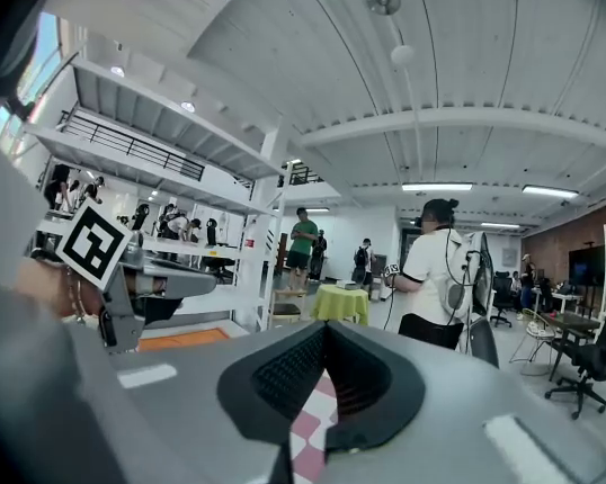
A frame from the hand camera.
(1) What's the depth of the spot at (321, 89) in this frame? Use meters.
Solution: approximately 1.45 m
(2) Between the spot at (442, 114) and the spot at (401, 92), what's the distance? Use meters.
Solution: approximately 0.49 m
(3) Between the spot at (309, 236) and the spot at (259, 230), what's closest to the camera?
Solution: the spot at (259, 230)
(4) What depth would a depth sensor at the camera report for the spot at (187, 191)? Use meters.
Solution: approximately 1.17 m
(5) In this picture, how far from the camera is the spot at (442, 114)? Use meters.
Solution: approximately 1.14 m
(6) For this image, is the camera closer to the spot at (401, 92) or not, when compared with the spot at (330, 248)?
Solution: yes
